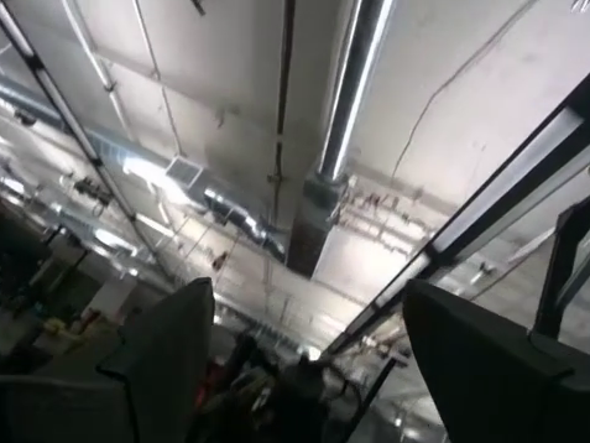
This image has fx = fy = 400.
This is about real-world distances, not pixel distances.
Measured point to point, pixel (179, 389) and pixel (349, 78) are 2.23 metres apart.
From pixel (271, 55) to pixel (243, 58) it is 0.23 metres.
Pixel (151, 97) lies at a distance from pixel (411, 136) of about 2.20 metres.
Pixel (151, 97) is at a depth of 3.39 metres.
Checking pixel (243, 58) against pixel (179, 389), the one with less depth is pixel (179, 389).
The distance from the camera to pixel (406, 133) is 2.57 metres.
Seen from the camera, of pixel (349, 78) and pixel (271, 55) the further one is pixel (271, 55).
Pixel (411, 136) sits 2.57 metres from the camera.
